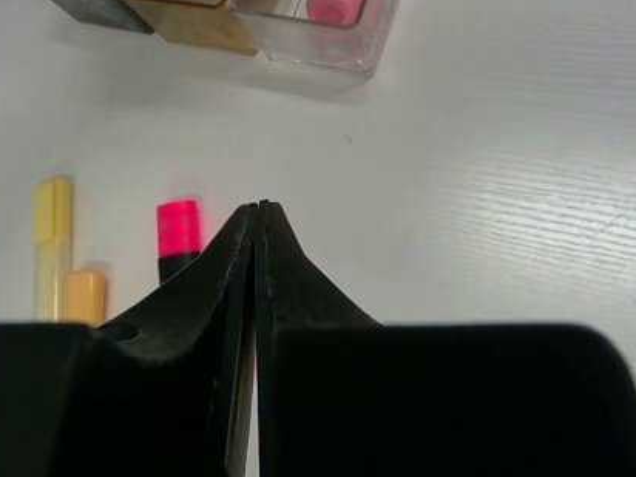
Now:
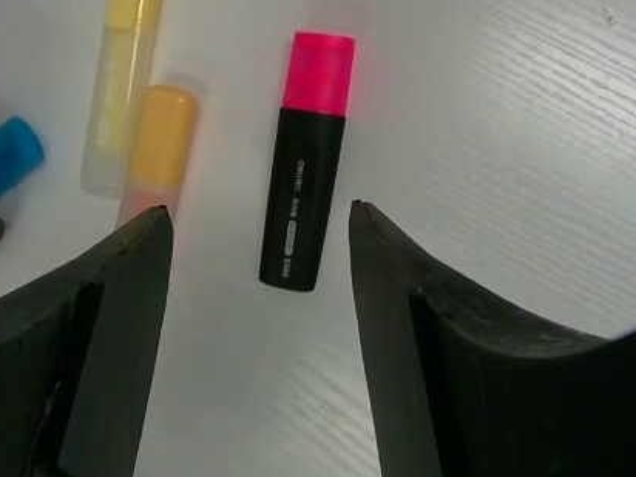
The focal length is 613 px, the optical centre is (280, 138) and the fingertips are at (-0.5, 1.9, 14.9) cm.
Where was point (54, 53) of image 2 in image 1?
[5, 276]
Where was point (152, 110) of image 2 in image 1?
[72, 289]
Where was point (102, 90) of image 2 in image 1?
[38, 288]
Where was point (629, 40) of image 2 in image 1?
[362, 148]
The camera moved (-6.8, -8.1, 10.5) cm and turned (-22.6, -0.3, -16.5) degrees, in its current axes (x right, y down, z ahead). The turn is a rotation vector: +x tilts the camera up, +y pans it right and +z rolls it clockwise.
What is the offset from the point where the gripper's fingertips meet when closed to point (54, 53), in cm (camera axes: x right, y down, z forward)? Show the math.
In image 1: (5, 276)
Lens distortion: small
Without the rotation = (5, 276) rotated by (22.6, 0.3, 16.5) degrees = (12, -51)
Disparity in y = -51 - 53 = -104 px
Pixels from centre = -51 - 138 = -189 px
Depth = (focal length * move down - pixels from centre * move ahead) / disparity = (613 * (-8.1) - (-189) * 10.5) / (-104) = (-4965.3 - (-1984.5)) / (-104) = -2980.8 / (-104) = 28.7 cm
Right of the camera = (x - centre x) * depth / focal length = (54 - 280) * 28.7 / 613 = -10.6 cm
Down from the camera = (y - centre y) * depth / focal length = (53 - 138) * 28.7 / 613 = -4.0 cm
From the fingertips = (right, down, depth) - fingertips = (-10.6, -4.0, 28.7) - (-0.5, 1.9, 14.9) = (-10.1, -5.9, 13.8) cm
Between the fingers? no
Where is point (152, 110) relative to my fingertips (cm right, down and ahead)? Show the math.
In image 1: (72, 289)
Lens distortion: small
Without the rotation = (72, 289) rotated by (22.6, 0.3, 16.5) degrees = (76, -18)
Disparity in y = -18 - 110 = -128 px
Pixels from centre = -18 - 138 = -156 px
Depth = (focal length * move down - pixels from centre * move ahead) / disparity = (613 * (-8.1) - (-156) * 10.5) / (-128) = (-4965.3 - (-1638)) / (-128) = -3327.3 / (-128) = 26.0 cm
Right of the camera = (x - centre x) * depth / focal length = (152 - 280) * 26.0 / 613 = -5.4 cm
Down from the camera = (y - centre y) * depth / focal length = (110 - 138) * 26.0 / 613 = -1.2 cm
From the fingertips = (right, down, depth) - fingertips = (-5.4, -1.2, 26.0) - (-0.5, 1.9, 14.9) = (-4.9, -3.1, 11.1) cm
Between the fingers? no
